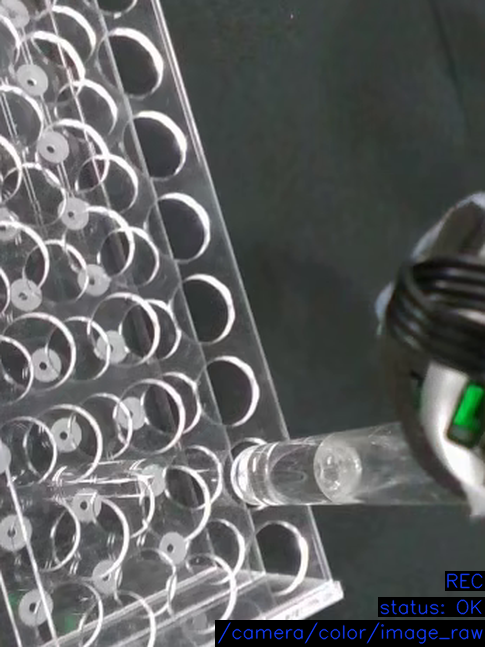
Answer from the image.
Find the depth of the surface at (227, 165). It's about 332 millimeters away.
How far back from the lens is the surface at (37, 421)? That's 267 millimeters.
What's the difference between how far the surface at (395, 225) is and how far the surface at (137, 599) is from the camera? Around 110 millimeters, I think.
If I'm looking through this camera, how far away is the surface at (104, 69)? Approximately 272 millimeters.
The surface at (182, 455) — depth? Roughly 272 millimeters from the viewpoint.
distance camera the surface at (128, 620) Somewhere near 247 millimeters.
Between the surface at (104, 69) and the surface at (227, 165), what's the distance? That's roughly 73 millimeters.
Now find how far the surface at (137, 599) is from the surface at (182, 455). That's roughly 46 millimeters.
